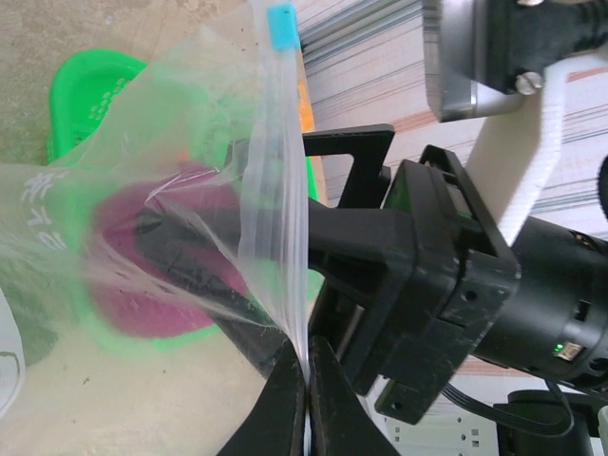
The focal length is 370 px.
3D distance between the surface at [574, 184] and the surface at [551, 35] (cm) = 71
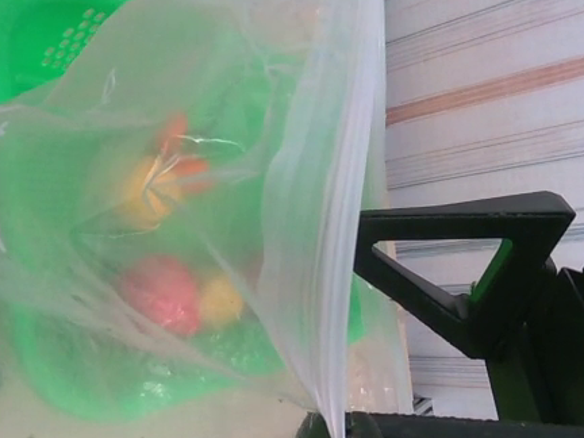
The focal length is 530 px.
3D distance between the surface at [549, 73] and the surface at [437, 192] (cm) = 23
